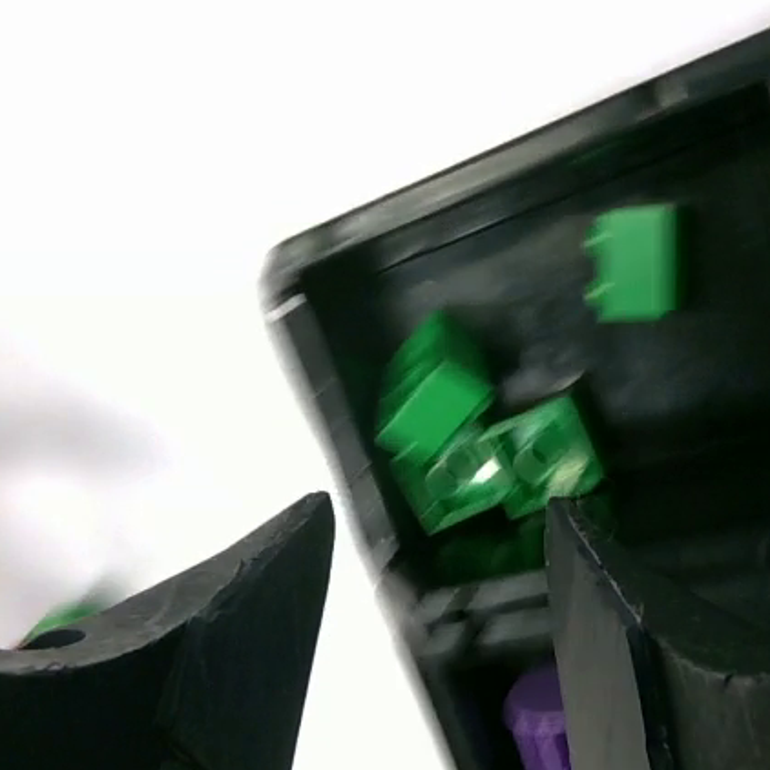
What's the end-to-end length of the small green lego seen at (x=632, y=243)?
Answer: 3.3 cm.
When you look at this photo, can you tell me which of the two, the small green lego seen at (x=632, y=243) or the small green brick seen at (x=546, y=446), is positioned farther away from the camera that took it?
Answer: I think the small green brick.
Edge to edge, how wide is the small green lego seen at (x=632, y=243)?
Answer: It's about 2.3 cm across.
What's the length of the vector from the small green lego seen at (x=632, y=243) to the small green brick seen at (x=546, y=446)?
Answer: Close to 7.3 cm.
